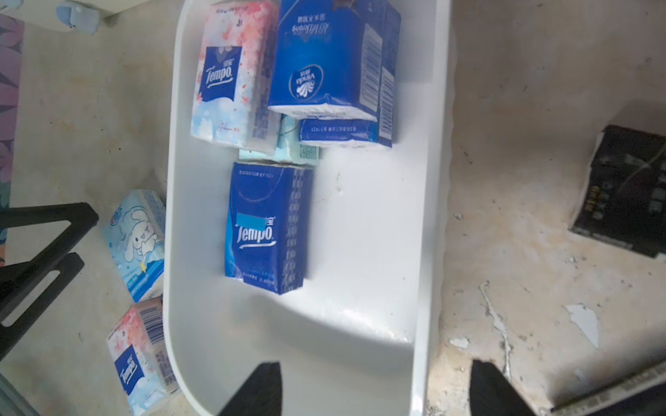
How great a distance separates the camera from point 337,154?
0.222 m

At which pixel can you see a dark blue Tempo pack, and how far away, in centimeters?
(267, 227), 21.5 centimeters

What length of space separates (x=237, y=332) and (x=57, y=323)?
315 mm

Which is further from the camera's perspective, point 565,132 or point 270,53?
point 270,53

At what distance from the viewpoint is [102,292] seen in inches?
14.93

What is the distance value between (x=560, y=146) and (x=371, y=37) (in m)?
0.105

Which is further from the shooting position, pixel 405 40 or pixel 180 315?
pixel 180 315

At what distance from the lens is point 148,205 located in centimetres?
29.8

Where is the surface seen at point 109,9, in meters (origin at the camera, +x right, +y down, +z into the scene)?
(-0.212, -0.177, 0.336)

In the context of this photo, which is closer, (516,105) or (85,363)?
(516,105)

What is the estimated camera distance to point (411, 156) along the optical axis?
198 millimetres

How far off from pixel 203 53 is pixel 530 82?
7.08 inches

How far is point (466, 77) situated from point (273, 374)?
0.541 ft

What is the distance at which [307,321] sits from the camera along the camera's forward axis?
24.1 cm

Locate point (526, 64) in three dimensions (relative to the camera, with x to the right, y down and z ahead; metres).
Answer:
(0.099, -0.069, 0.165)

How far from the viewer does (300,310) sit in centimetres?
24.3

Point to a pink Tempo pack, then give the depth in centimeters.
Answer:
(230, 73), 18.3 centimeters

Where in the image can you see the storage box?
(362, 258)

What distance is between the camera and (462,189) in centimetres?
18.5

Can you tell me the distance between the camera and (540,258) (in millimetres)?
167
